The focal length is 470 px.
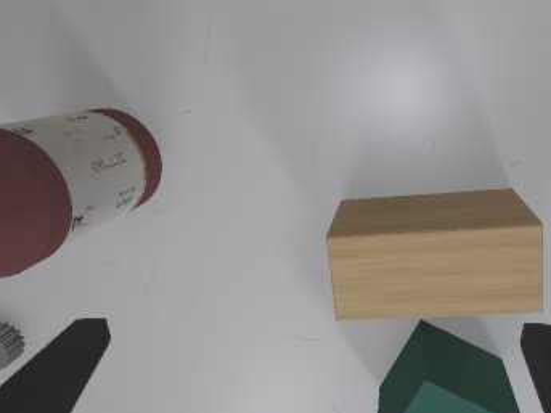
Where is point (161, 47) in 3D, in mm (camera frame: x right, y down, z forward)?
(-51, -76, 229)

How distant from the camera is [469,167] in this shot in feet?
0.679

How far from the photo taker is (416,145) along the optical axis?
210mm

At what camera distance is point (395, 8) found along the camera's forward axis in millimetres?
195

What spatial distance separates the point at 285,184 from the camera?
0.234 meters

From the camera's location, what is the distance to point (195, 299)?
267mm

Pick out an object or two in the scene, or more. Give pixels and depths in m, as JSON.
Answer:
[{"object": "block", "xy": [436, 256], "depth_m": 0.173}]

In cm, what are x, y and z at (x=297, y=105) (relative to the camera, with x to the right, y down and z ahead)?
(1.2, -4.8, 22.0)

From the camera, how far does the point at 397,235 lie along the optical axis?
0.571ft

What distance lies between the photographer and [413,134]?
209 mm

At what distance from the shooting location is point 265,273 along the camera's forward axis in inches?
9.91
